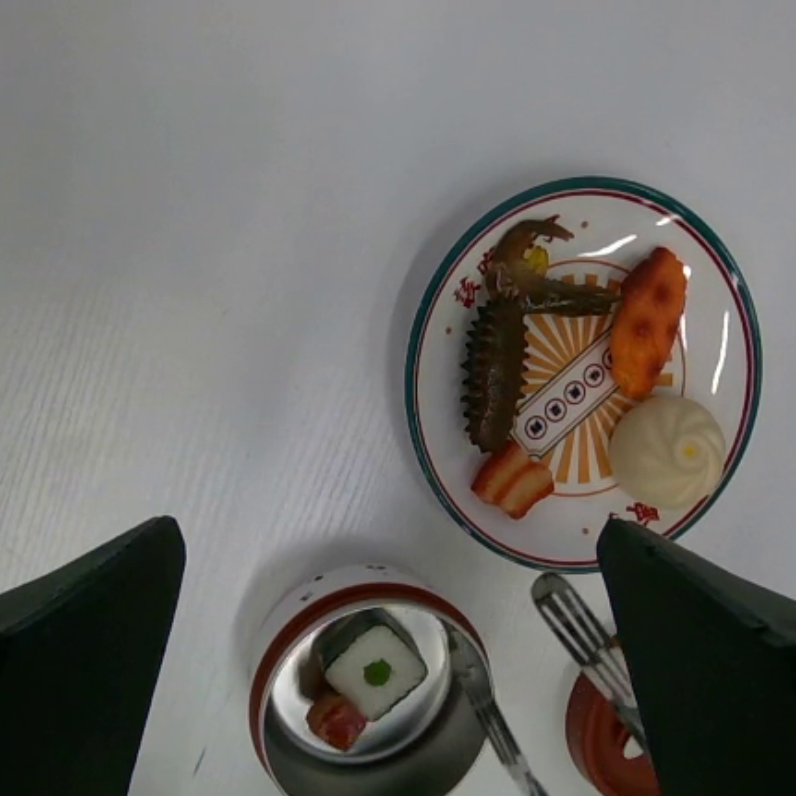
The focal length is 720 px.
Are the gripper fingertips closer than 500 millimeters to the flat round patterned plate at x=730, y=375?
Yes.

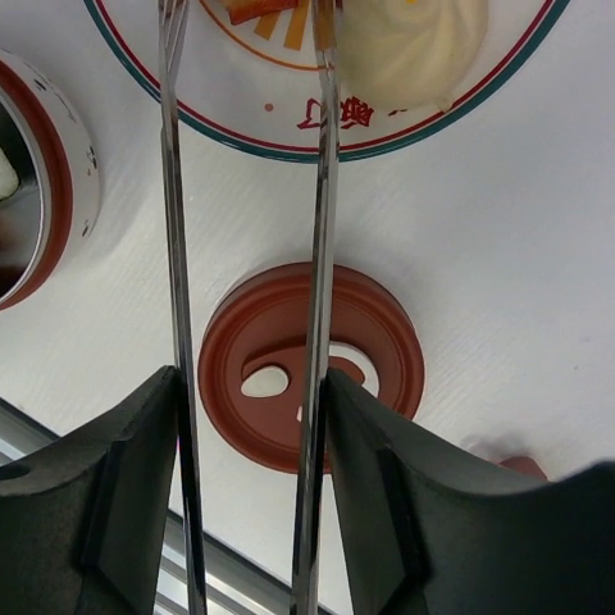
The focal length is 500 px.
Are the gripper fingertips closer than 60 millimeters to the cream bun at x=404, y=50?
No.

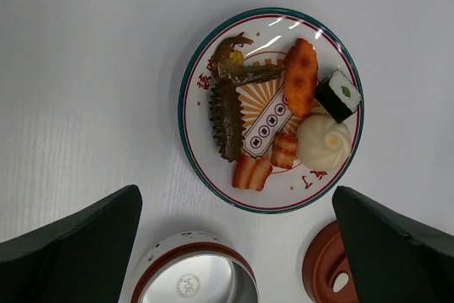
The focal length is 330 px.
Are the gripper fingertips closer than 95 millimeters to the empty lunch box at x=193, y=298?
No.

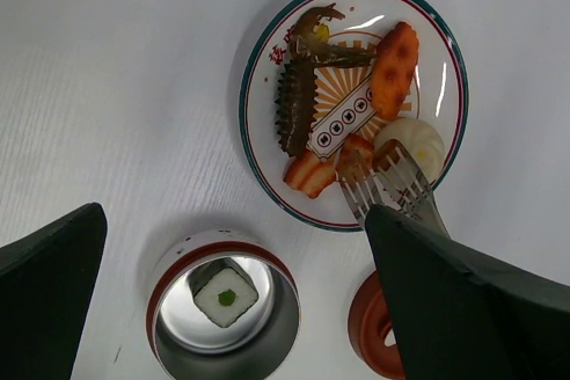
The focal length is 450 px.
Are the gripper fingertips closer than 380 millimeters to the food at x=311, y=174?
Yes.

